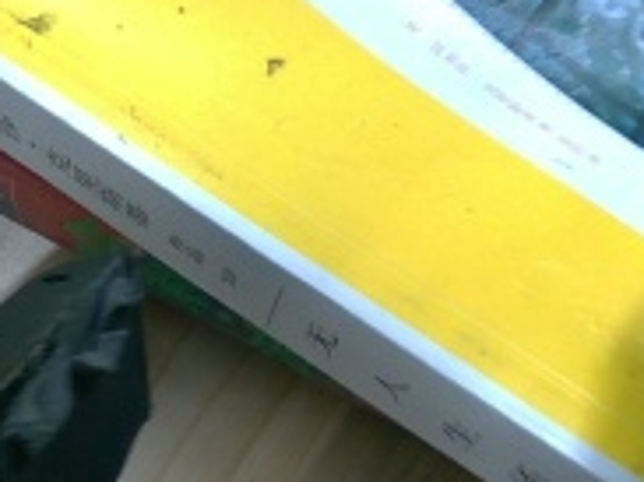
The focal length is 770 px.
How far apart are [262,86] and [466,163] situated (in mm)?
31

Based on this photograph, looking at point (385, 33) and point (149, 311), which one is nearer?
point (385, 33)

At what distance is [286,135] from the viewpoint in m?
0.11

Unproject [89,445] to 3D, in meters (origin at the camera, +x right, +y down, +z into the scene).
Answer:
(-0.024, 0.021, 0.080)

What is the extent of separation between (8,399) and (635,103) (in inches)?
4.00

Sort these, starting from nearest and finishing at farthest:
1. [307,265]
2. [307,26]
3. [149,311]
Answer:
[307,265] < [307,26] < [149,311]

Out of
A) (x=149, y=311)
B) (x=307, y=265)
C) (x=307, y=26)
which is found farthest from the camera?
(x=149, y=311)

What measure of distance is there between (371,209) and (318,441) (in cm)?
6.5

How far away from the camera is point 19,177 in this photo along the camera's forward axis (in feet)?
0.39

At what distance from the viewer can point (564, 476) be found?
91 mm

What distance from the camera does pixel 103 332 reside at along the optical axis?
8.5 centimetres

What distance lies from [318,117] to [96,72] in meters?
0.03

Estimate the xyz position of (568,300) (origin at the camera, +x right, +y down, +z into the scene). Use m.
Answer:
(0.033, 0.008, 0.101)

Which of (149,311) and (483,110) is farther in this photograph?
(149,311)

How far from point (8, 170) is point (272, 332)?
0.05 metres

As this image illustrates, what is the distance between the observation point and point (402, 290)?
9.7 centimetres

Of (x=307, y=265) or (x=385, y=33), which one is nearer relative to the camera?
(x=307, y=265)

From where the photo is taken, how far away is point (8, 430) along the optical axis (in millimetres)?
67

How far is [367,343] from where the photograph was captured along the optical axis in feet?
0.31

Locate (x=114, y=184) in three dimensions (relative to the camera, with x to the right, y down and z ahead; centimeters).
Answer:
(-2.7, -0.7, 10.3)

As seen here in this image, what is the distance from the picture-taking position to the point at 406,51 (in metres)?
0.12

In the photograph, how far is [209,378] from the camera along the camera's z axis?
154 mm
